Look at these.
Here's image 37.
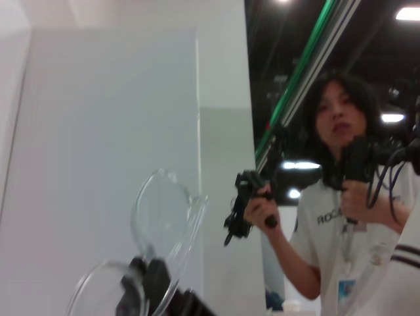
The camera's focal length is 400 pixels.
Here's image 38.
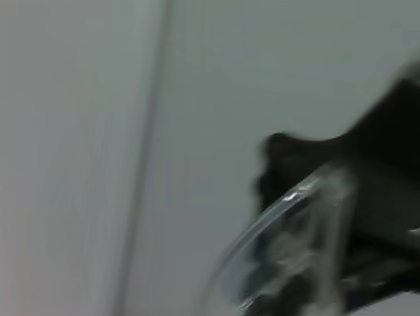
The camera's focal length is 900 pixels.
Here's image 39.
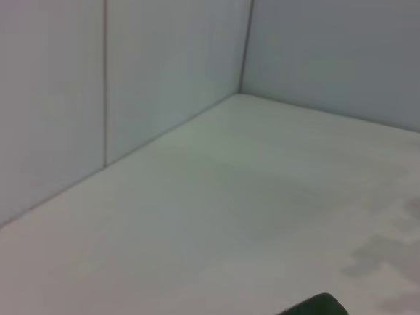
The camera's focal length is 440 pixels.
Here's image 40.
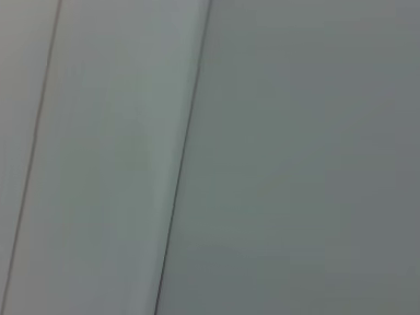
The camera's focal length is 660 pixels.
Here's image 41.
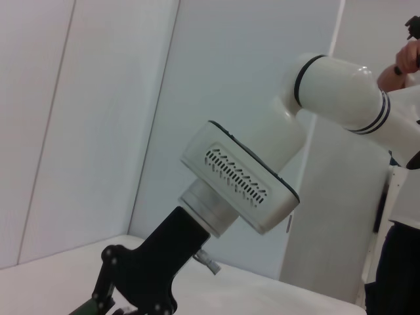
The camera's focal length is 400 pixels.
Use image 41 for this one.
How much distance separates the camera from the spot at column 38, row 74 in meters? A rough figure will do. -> Approx. 0.6 metres
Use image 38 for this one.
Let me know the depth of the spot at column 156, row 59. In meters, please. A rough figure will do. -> Approx. 1.0 metres
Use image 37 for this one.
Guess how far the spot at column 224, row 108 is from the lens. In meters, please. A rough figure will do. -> Approx. 2.1 metres
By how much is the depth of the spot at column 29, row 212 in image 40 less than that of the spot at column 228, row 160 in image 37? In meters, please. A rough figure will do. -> 1.4 metres
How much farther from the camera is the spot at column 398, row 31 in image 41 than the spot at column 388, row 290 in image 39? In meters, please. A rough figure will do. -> 1.5 metres
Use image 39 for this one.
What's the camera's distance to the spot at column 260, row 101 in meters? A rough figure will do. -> Approx. 0.8 metres
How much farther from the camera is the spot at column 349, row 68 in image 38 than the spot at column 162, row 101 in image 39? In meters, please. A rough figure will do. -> 0.4 metres
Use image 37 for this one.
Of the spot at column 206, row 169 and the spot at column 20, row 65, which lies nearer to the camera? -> The spot at column 20, row 65
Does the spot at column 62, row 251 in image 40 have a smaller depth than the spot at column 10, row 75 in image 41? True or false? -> False
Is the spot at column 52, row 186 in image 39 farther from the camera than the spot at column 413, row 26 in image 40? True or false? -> False
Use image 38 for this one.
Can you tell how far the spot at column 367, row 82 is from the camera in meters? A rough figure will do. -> Approx. 0.9 metres
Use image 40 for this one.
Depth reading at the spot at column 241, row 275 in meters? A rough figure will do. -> Approx. 0.9 metres
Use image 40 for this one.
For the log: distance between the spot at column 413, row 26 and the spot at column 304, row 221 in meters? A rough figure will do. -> Approx. 0.3 metres
